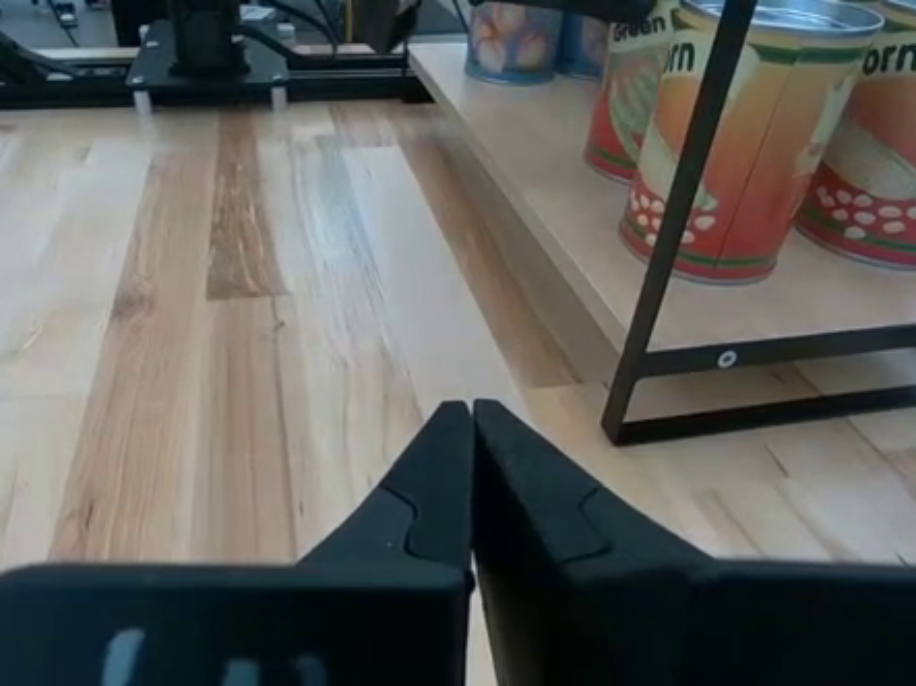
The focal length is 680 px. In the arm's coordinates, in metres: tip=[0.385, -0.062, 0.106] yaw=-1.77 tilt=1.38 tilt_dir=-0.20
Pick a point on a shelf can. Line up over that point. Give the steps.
Shelf can: at (513, 32)
Spot straight below the gripper: below the image
Gap right in the image ≈ 0.064 m
Gap up in the image ≈ 0.410 m
Image right, in the arm's axes = (cos(yaw), sin(yaw)) = (cos(-1.77), sin(-1.77)) = (-0.198, -0.980)
Image up, in the arm's axes = (-sin(yaw), cos(yaw)) = (0.980, -0.198)
Move = gap right * image right + gap up * image up = 0.064 * (-0.198, -0.980) + 0.410 * (0.980, -0.198) = (0.389, -0.144) m
New position = tip + move = (0.385, -0.062) + (0.389, -0.144) = (0.774, -0.206) m
Distance to move = sqrt(0.389^2 + (-0.144)^2) = 0.415 m
Lined up to begin with (within 0.02 m)? 0.415 >= 0.02, so no
